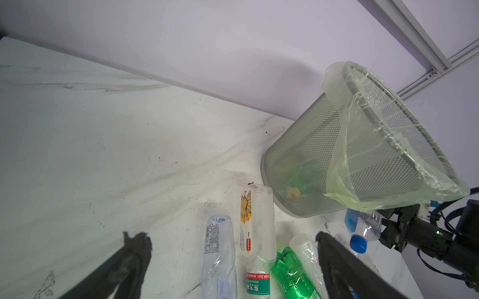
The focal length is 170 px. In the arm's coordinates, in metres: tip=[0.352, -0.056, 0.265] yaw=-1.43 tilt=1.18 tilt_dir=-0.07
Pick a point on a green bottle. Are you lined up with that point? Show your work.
Green bottle: pixel (298, 288)
Where the gripper would land, going straight down: (165, 271)
Gap right in the picture ≈ 0.232 m
Gap up in the picture ≈ -0.021 m
Picture right, in the arm's axes = (cos(yaw), sin(yaw)) = (cos(-1.43), sin(-1.43)) = (0.140, -0.990)
Picture up, in the arm's axes = (-sin(yaw), cos(yaw)) = (0.990, 0.140)
Move = gap right × picture right + gap up × picture up = 0.232 × (0.140, -0.990) + (-0.021) × (0.990, 0.140) = (0.012, -0.233) m
Target = tip + move = (0.352, -0.056) + (0.012, -0.233) = (0.364, -0.289) m
Distance to move = √(0.012² + (-0.233)²) = 0.233 m
Lined up (within 0.02 m)? 0.233 ≥ 0.02, so no
